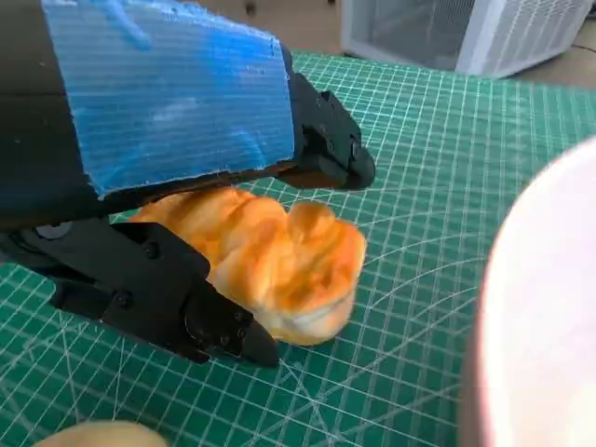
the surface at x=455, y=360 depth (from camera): 15 centimeters
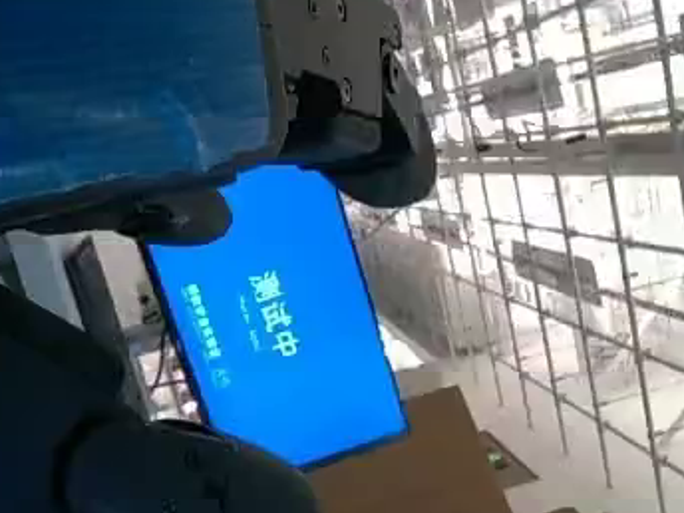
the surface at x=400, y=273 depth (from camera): 631 centimeters
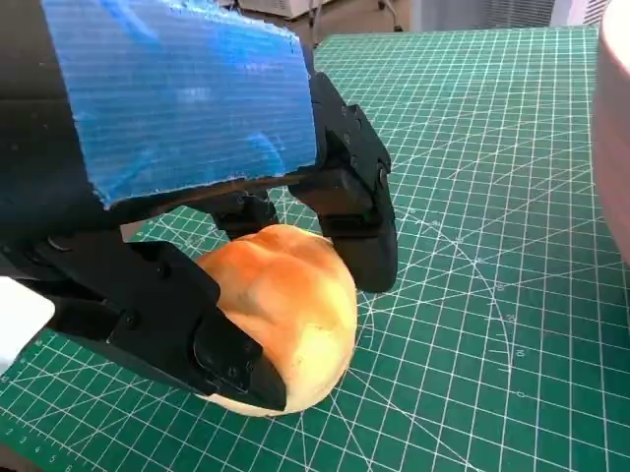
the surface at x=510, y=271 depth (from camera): 17 centimeters
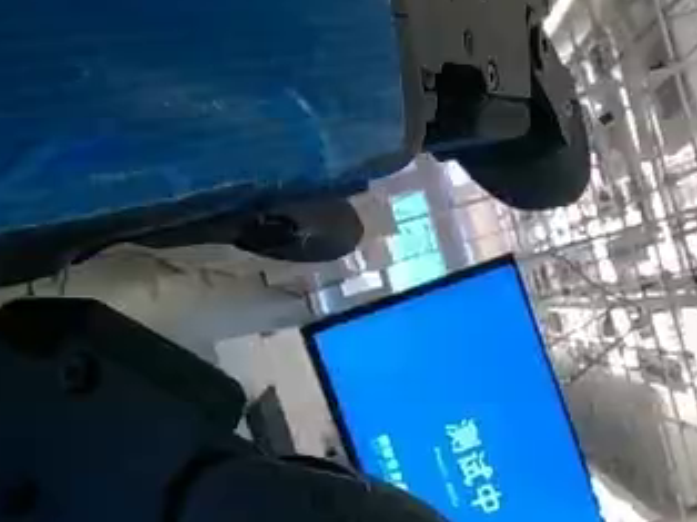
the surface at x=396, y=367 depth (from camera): 139 centimeters
